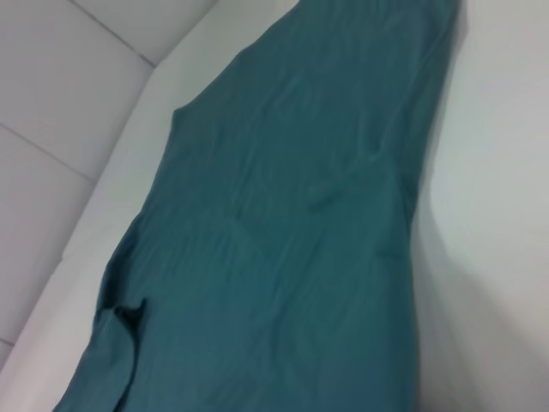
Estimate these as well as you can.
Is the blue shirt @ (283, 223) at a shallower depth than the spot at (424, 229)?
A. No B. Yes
A
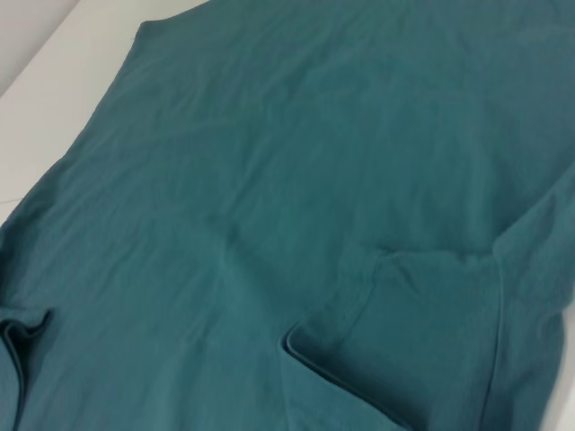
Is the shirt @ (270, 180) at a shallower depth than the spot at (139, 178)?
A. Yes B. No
A
